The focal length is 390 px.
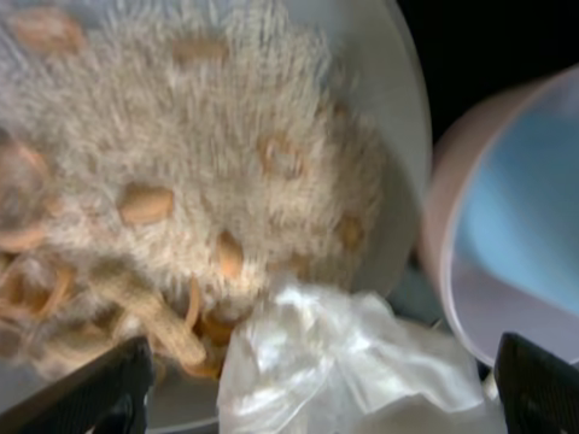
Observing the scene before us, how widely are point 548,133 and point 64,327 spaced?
16.6cm

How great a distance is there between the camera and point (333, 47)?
13.1 cm

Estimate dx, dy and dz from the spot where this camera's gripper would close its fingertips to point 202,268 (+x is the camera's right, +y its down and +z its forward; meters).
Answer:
(-0.037, -0.017, 0.036)

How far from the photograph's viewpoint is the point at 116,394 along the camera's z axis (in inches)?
3.27

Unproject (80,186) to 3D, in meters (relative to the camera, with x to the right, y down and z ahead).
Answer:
(-0.062, -0.009, 0.122)

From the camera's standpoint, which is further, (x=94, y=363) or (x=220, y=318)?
(x=220, y=318)

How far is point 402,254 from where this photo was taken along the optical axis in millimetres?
148

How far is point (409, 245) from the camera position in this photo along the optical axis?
14.6 centimetres

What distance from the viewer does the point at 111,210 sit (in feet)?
0.405

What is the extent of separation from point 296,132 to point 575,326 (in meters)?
0.151

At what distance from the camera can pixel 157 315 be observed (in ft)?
0.423

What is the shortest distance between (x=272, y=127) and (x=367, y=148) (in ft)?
0.121

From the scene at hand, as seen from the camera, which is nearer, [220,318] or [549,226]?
[549,226]

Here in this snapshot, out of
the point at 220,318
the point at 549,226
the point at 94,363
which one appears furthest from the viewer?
the point at 220,318

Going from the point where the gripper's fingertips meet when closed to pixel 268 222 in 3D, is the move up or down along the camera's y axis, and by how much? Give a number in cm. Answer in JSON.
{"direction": "up", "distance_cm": 3.2}

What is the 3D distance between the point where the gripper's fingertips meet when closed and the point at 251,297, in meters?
0.051

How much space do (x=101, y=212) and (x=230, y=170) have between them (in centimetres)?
4.0

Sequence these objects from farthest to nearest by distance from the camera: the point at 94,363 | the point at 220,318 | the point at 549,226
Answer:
the point at 220,318 → the point at 549,226 → the point at 94,363

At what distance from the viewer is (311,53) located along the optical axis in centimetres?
12.9

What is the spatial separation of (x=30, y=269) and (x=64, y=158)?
3.6 cm

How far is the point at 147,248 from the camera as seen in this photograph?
0.413 feet

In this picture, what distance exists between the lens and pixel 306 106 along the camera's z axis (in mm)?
131

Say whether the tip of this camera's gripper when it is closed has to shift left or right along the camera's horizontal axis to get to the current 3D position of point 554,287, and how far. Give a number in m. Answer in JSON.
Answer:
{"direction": "right", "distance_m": 0.074}

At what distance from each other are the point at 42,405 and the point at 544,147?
0.462ft

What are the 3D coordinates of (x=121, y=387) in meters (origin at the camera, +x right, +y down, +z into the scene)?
(-0.035, 0.036, 0.085)

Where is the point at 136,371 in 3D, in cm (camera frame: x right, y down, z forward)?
(-3.4, 3.5, 9.1)

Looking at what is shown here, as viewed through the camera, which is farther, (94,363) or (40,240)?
(40,240)
